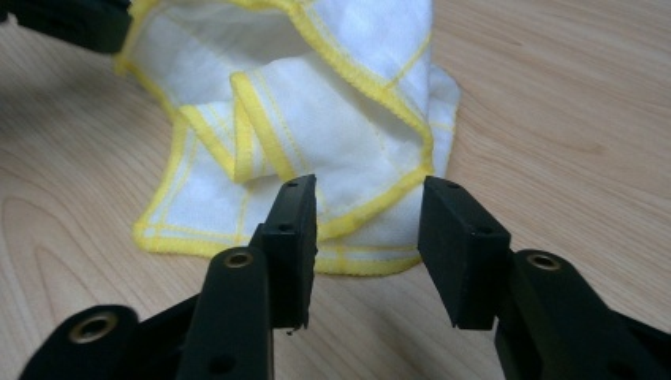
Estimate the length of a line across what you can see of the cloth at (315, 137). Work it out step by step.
True span: about 13.8 cm
Endpoints: (173, 137), (451, 137)
Span in the image = 451 - 173 = 278 px
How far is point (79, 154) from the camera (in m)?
0.185
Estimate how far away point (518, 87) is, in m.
0.207
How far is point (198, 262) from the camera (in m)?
0.149
